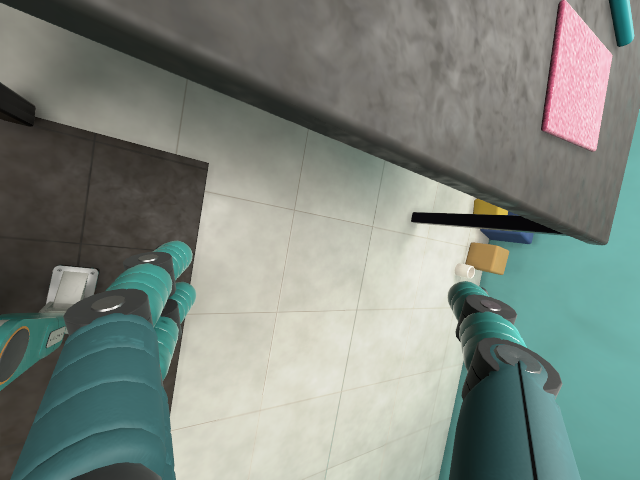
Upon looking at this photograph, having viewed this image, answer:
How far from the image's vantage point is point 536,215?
51.6 cm

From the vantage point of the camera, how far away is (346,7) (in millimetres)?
232

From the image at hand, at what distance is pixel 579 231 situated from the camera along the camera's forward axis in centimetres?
64.1

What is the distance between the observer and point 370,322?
4.378 ft

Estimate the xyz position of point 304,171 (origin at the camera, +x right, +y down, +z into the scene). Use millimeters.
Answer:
(-66, -293, 1027)

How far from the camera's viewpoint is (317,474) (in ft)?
4.22

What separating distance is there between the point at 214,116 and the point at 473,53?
787 millimetres

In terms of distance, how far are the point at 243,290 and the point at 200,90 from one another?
72.8cm

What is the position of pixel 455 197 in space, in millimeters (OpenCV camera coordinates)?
(882, -277, 1566)

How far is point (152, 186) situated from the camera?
77.2 centimetres

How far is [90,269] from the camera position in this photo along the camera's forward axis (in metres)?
0.71

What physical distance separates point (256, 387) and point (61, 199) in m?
0.95

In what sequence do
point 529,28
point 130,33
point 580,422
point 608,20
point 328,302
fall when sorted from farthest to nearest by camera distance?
1. point 580,422
2. point 328,302
3. point 608,20
4. point 529,28
5. point 130,33

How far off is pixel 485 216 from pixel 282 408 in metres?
1.26

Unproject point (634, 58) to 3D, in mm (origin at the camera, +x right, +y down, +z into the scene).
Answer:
(881, -509, 674)

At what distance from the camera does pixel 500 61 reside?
366 millimetres

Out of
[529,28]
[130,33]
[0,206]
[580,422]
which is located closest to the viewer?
[130,33]

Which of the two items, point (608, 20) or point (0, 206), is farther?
point (0, 206)

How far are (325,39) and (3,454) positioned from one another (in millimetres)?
1289

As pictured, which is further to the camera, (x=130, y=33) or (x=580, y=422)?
(x=580, y=422)

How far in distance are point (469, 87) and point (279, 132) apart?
2.460 ft

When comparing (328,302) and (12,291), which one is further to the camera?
(328,302)

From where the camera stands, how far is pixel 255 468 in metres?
1.10
